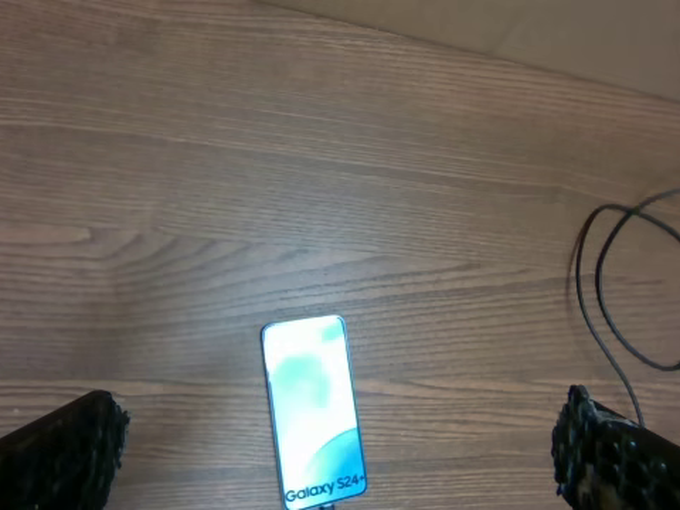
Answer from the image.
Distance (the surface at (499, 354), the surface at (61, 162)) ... 17.8 inches
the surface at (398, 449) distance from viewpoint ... 16.8 inches
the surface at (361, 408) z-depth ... 16.7 inches
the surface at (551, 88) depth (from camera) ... 22.5 inches
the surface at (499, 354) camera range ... 18.8 inches
